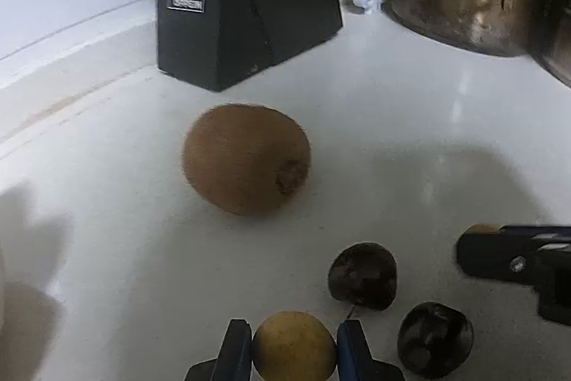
the brown kiwi at pixel column 243, row 155 width (real) (centimetres) ... 6.1
the black knife block at pixel column 243, row 6 camera depth (centimetres) ... 24.7
camera range to the brown kiwi at pixel column 243, row 155 (centimetres) ... 16.2
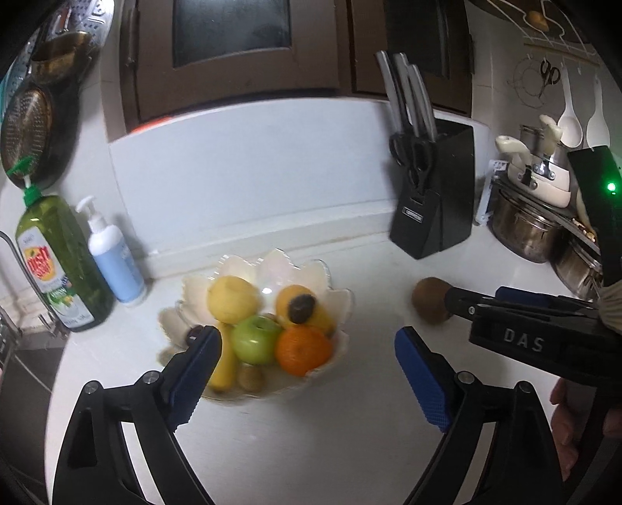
the orange at pixel column 303, row 348 width (real) (centimetres) ... 4.7
the green apple at pixel column 253, row 335 camera depth (centimetres) ... 20.9
camera range to the orange at pixel column 303, row 348 (centimetres) ... 19.3
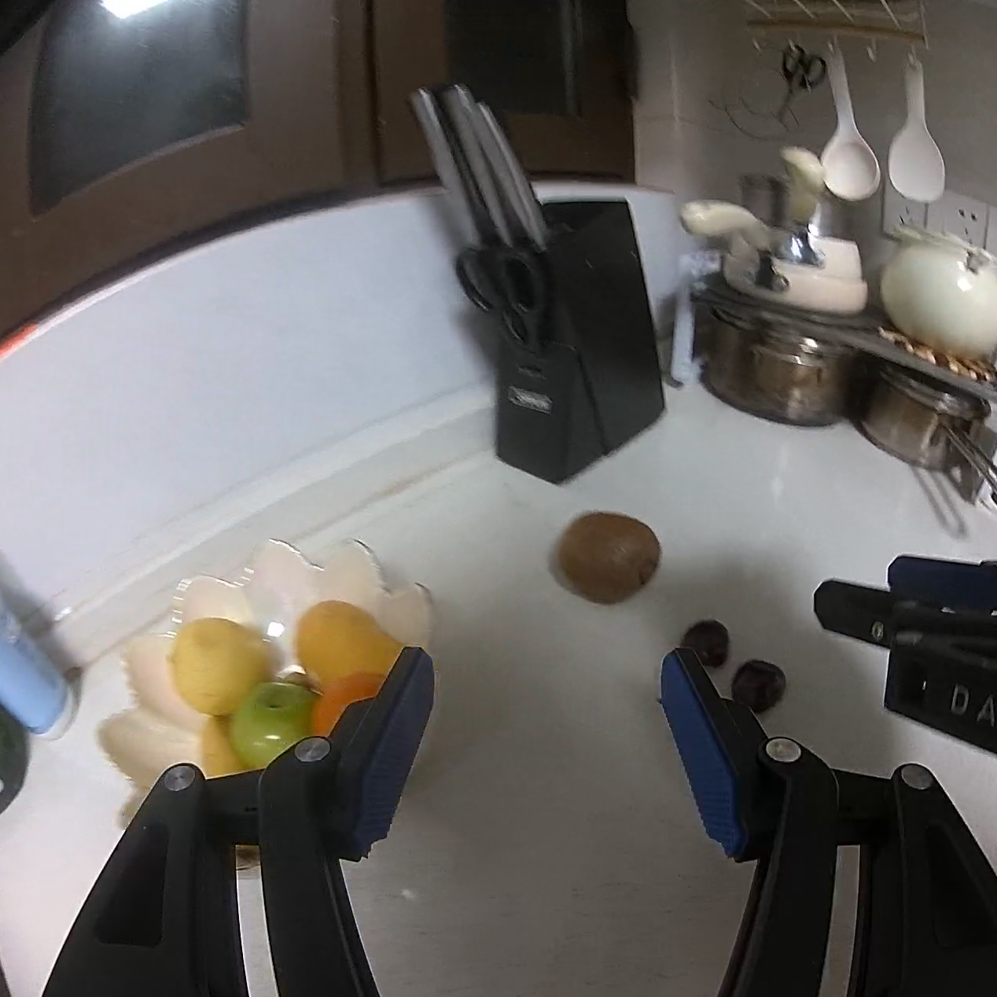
the fruit bowl at pixel column 157, row 733 camera depth (centimetres) ... 18.4
camera range to the black knife block at pixel column 581, row 391 (centimetres) ... 36.8
